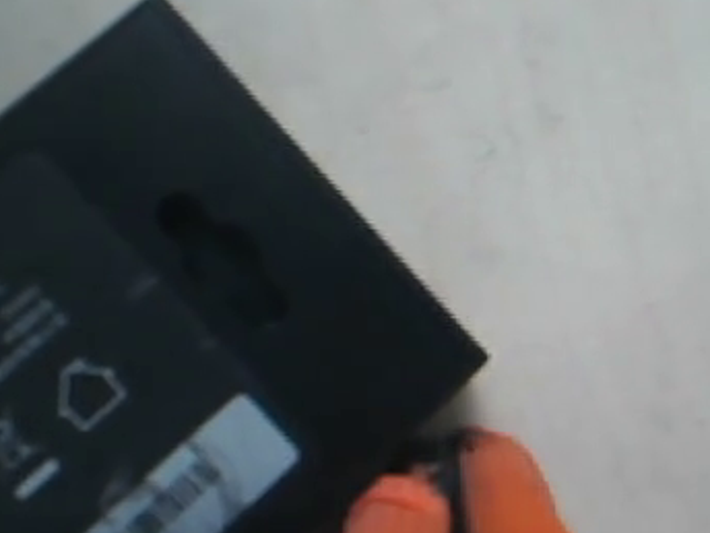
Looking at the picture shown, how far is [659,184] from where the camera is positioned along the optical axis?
12.7cm

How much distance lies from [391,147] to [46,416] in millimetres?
51

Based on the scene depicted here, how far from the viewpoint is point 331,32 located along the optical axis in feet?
0.415

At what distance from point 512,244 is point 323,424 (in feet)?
0.124

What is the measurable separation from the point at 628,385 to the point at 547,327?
13 millimetres

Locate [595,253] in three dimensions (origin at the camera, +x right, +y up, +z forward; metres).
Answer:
(0.030, 0.002, 0.126)

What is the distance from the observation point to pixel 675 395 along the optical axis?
0.126 meters

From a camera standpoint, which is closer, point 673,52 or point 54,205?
point 54,205

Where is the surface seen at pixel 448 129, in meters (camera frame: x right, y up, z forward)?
(0.012, 0.017, 0.126)

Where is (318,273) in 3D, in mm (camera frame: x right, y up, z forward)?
(-4, -1, 103)

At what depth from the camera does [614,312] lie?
0.126m

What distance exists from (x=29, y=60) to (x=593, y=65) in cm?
6.9

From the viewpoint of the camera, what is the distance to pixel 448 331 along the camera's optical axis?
10.4cm

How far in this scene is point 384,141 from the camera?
126 millimetres

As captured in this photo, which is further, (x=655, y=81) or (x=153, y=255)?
(x=655, y=81)

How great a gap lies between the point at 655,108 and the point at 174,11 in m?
0.061

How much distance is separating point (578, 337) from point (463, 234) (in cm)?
1.9

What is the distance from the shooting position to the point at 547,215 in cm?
12.6

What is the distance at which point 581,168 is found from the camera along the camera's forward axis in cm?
12.6

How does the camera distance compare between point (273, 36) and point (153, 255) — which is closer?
point (153, 255)

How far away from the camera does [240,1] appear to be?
126mm
